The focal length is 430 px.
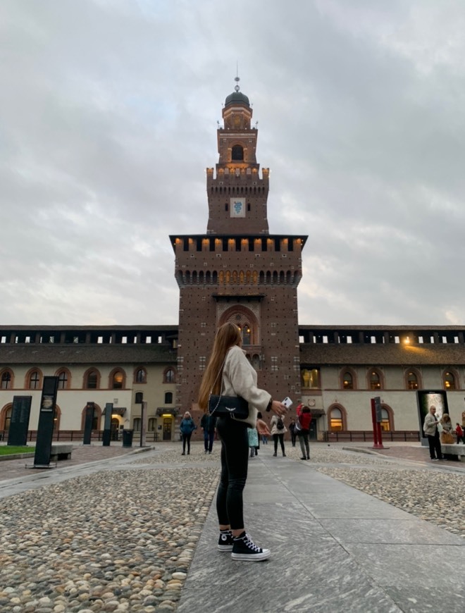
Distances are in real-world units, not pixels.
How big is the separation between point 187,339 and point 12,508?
1361 inches

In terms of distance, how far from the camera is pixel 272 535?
371 centimetres

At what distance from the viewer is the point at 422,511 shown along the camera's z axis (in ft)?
17.3

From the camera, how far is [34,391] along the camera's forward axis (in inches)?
1683

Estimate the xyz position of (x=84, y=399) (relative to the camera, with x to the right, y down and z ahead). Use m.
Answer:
(-14.47, 9.08, 42.16)

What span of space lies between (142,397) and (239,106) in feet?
120

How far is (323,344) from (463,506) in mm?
39513

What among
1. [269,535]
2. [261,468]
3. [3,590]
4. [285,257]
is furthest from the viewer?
[285,257]

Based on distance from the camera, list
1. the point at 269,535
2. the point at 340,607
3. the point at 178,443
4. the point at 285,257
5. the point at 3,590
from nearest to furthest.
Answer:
1. the point at 340,607
2. the point at 3,590
3. the point at 269,535
4. the point at 178,443
5. the point at 285,257

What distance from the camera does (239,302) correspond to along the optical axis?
41125 millimetres

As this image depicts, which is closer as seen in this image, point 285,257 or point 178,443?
point 178,443

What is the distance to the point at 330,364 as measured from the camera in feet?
138

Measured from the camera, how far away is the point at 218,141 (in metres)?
51.7

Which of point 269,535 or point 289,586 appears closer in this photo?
point 289,586

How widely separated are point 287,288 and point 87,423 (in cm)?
2250

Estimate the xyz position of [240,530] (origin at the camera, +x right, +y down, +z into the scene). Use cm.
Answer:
(6, 163, 313)

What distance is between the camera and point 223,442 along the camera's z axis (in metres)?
3.46

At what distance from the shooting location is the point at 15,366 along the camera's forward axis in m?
43.2

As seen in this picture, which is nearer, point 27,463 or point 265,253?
point 27,463

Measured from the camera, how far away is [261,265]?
139ft

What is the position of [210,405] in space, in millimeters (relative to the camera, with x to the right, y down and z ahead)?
(-183, 814, 3537)

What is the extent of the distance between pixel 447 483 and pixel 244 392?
278 inches

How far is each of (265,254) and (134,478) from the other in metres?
34.9
